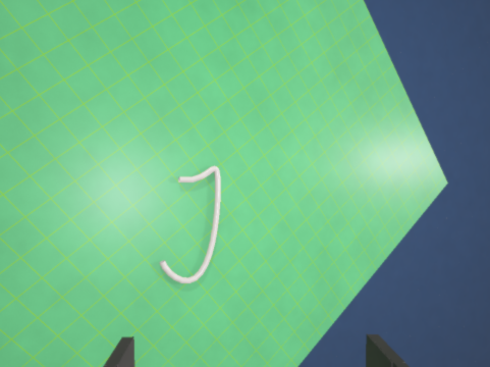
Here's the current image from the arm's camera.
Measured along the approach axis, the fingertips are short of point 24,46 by 17.4 centimetres.
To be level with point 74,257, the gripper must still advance 18.7 centimetres.
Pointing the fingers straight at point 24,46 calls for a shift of 20.0 centimetres to the left and 19.9 centimetres up.
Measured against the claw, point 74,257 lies left.
